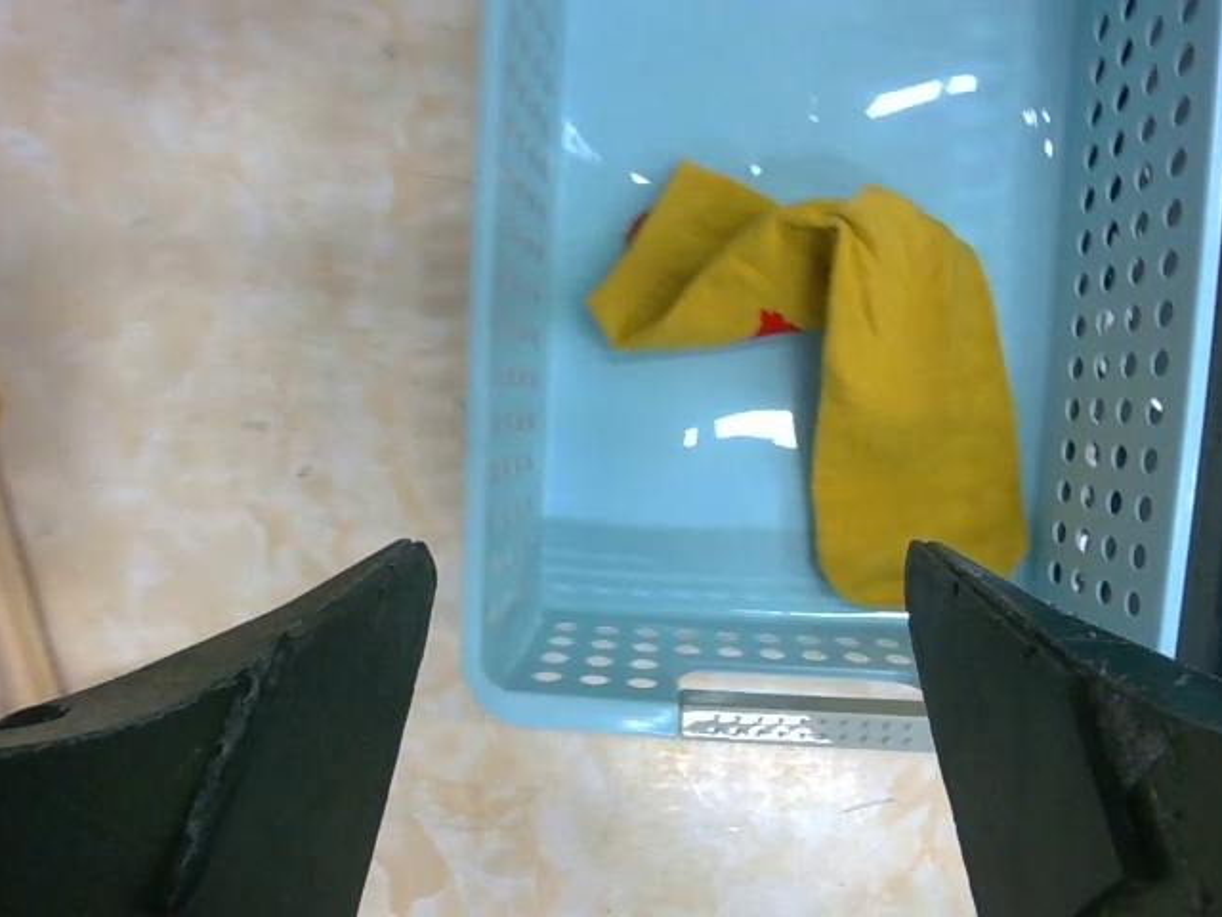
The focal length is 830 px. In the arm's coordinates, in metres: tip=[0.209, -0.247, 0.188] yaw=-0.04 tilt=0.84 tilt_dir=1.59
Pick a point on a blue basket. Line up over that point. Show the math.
Blue basket: pixel (1026, 109)
Spot straight below the gripper: (694, 494)
Error right in the image ≈ 0.124 m
Error up in the image ≈ 0.144 m
Image right, in the arm's axes = (cos(yaw), sin(yaw)) = (cos(-0.04), sin(-0.04)) = (0.999, -0.040)
Image up, in the arm's axes = (-sin(yaw), cos(yaw)) = (0.040, 0.999)
Move = error right · image right + error up · image up = 0.124 · (0.999, -0.040) + 0.144 · (0.040, 0.999) = (0.130, 0.139) m
New position = tip + move = (0.209, -0.247) + (0.130, 0.139) = (0.339, -0.108) m
Distance to move = √(0.130² + 0.139²) = 0.190 m
Already lined up (within 0.02 m)? 0.190 ≥ 0.02, so no
